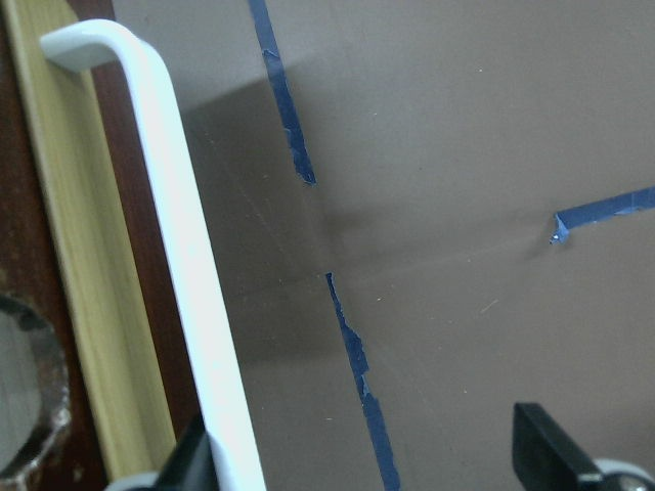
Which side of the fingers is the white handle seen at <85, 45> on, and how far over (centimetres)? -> left by 9.0 centimetres
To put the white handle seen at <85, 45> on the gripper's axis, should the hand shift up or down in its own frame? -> up
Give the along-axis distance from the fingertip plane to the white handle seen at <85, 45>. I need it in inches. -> ~0.2 inches
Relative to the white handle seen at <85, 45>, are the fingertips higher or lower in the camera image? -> lower
